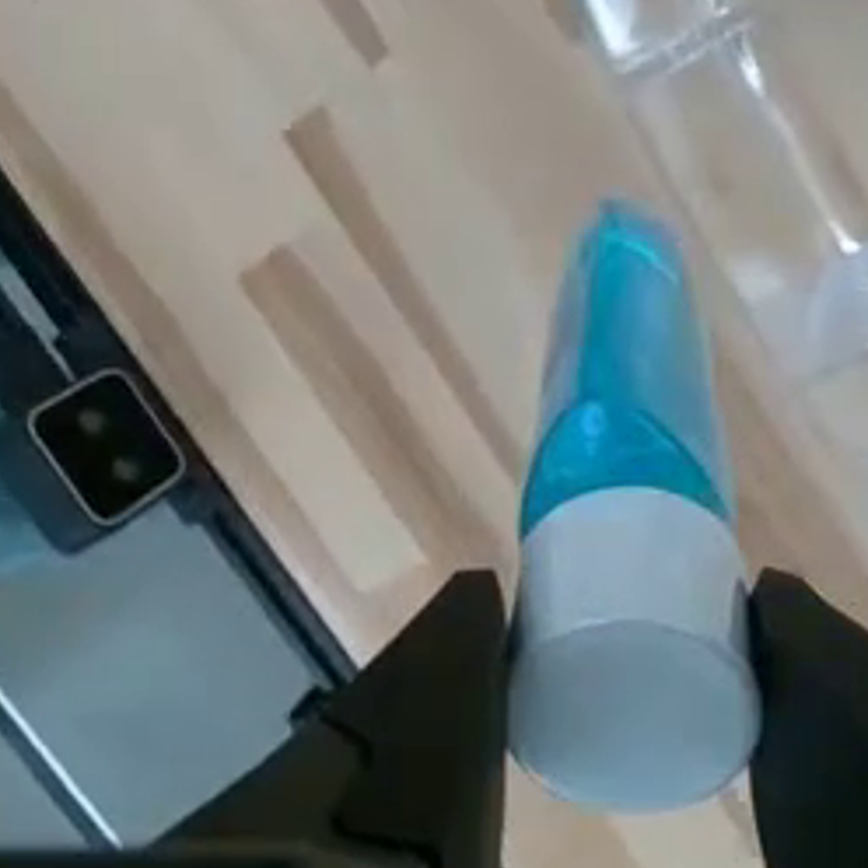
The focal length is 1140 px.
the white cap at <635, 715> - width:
18 mm
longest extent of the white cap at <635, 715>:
28 mm
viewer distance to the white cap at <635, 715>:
91 mm
